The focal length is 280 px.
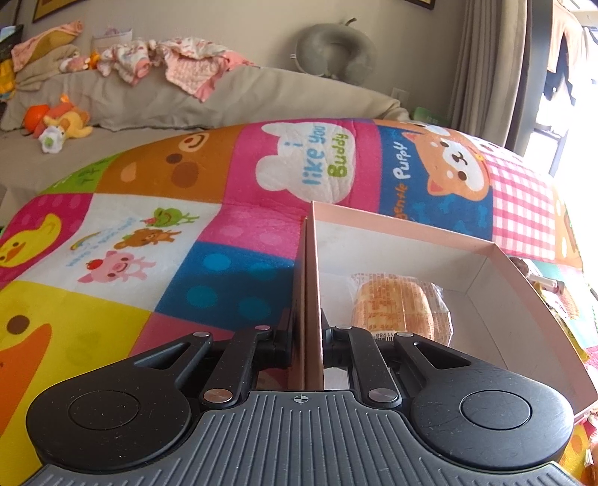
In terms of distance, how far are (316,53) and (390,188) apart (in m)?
0.886

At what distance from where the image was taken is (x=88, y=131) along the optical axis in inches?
31.14

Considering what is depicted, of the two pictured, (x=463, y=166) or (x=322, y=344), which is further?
(x=463, y=166)

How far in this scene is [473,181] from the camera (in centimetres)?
36.7

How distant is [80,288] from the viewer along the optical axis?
0.174 meters

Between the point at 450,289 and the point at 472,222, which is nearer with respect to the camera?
the point at 450,289

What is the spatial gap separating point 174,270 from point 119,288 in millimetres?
49

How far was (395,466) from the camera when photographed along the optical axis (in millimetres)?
37

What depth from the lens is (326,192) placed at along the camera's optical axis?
0.350 meters

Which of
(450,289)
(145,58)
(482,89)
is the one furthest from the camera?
(145,58)

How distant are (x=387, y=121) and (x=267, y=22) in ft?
3.050

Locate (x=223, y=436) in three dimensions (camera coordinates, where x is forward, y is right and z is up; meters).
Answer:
(0.046, -0.016, -0.038)

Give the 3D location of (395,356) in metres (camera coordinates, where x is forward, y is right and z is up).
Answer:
(0.084, 0.032, -0.036)

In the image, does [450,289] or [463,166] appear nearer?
[450,289]

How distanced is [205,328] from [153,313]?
0.134ft

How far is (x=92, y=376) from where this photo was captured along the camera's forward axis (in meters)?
0.056

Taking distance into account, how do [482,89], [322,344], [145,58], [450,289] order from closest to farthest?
[322,344] → [450,289] → [482,89] → [145,58]

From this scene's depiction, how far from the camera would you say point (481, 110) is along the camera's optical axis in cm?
68.7

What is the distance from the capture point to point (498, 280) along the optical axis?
206 mm

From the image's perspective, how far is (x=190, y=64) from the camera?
82.7 centimetres

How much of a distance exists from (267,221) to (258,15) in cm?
113.9

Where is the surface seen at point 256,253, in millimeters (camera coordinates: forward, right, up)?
(254, -39, -6)

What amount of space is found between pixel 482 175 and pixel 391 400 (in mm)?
444
